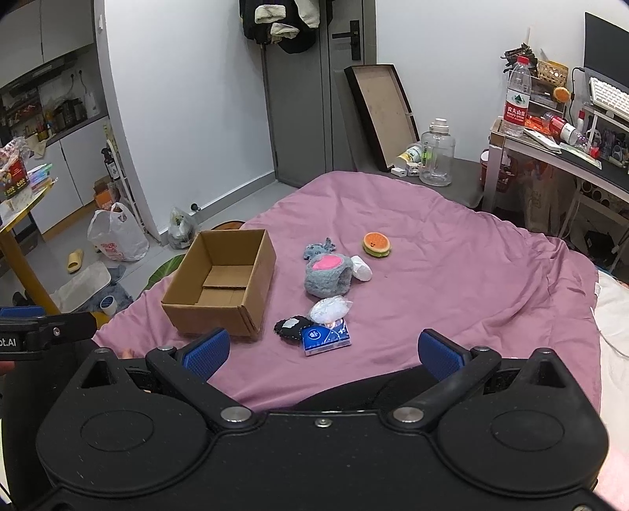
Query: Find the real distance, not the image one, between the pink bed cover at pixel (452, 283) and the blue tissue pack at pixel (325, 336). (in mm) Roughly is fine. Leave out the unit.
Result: 276
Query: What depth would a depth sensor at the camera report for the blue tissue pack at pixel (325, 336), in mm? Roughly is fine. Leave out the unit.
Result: 451
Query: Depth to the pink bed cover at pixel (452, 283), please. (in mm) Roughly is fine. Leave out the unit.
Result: 540
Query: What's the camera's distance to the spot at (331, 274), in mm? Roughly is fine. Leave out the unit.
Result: 501
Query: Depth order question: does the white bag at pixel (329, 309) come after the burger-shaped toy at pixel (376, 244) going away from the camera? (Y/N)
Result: N.
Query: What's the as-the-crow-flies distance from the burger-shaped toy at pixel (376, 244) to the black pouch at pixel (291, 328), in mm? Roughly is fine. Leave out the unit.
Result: 271
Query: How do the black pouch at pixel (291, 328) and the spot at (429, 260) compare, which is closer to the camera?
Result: black pouch at pixel (291, 328)
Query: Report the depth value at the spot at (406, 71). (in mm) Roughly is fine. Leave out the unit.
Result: 1079
